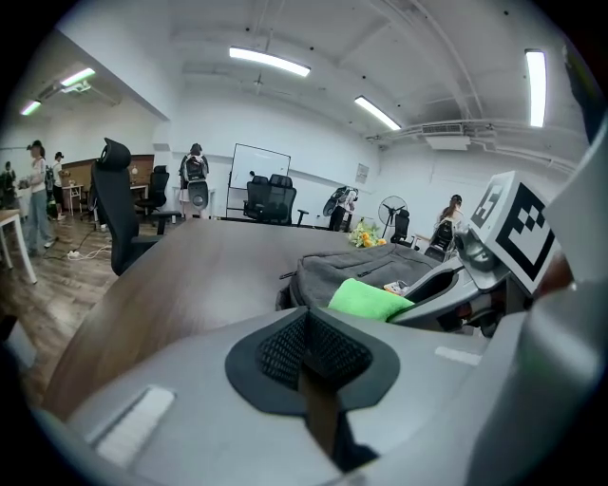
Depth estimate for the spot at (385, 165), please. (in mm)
3816 millimeters
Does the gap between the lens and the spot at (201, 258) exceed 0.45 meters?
no
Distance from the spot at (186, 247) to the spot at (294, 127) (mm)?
3548 millimeters
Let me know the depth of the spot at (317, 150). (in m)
3.181 meters
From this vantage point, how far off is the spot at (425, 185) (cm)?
278.9 centimeters
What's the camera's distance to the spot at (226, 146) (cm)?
242.9 centimeters
